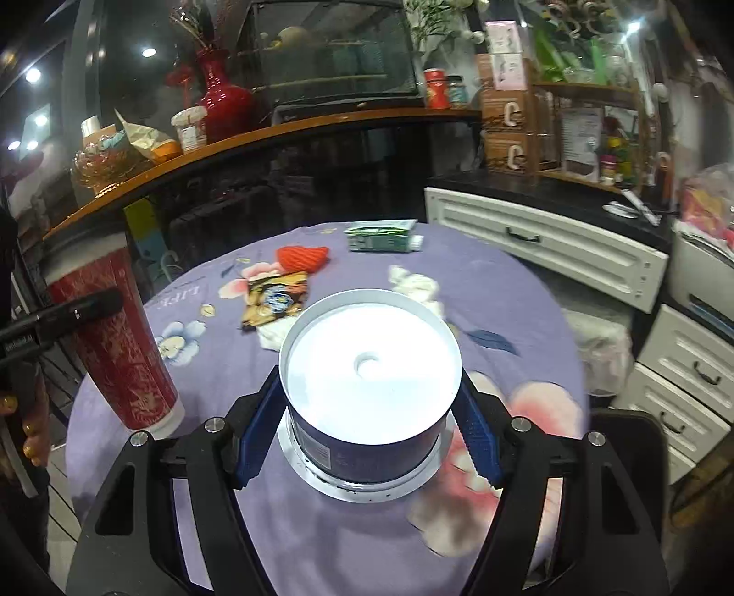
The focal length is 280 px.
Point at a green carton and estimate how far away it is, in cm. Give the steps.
Position in the image: (381, 236)
Edge pixels: (346, 236), (422, 236)
Apparent size = 422 − 346 = 76 px
Actual size ≈ 13.4 cm
Depth = focal length × actual size ÷ apparent size = 280 × 13.4 ÷ 76 = 49.4 cm
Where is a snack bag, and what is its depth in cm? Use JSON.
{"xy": [275, 303], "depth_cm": 37.7}
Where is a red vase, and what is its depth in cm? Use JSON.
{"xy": [220, 101], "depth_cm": 65.4}
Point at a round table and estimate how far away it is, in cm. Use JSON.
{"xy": [528, 294], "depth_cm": 32.2}
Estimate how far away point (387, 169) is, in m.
1.534
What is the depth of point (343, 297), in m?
0.107
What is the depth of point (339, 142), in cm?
169.4
